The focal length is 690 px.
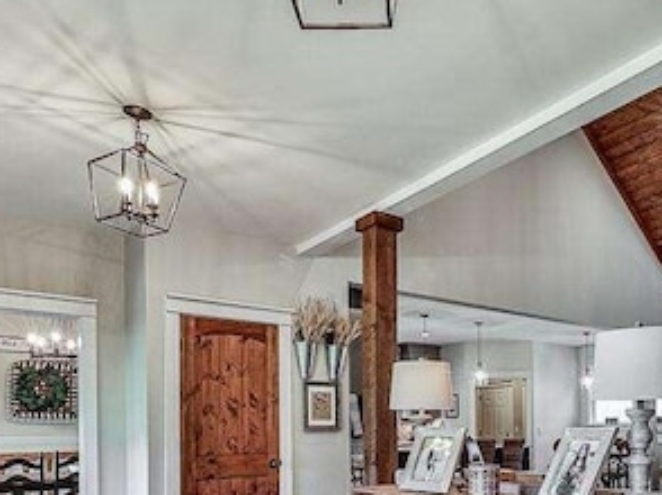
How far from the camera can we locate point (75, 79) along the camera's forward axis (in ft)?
9.66

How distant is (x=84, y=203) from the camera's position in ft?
15.2

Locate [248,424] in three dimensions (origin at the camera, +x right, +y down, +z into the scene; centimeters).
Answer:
(-61, 133, 506)

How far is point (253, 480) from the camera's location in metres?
4.99

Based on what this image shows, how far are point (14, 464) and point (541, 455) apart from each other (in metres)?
7.44

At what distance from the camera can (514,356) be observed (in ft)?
34.7

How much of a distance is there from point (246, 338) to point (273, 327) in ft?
0.80

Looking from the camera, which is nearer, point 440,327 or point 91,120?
point 91,120

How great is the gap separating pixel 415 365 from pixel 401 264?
2.29m

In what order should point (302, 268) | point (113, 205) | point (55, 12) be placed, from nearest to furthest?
point (55, 12) → point (113, 205) → point (302, 268)

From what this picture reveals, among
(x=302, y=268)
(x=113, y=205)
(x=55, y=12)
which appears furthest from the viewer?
(x=302, y=268)

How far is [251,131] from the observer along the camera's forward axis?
3.46 metres

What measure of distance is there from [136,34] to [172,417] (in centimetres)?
290

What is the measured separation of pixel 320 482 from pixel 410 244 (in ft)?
6.98

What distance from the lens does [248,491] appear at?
4.95m

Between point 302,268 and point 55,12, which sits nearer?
point 55,12

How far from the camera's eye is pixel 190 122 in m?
3.37

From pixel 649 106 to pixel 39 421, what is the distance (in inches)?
299

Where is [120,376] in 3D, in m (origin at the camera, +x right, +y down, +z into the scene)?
(-1.57, 0.99, 5.17)

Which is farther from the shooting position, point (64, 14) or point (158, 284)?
point (158, 284)

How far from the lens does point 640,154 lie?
7876 millimetres

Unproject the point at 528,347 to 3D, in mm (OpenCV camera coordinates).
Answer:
(3034, 1565, 10338)

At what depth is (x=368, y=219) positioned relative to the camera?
449 cm
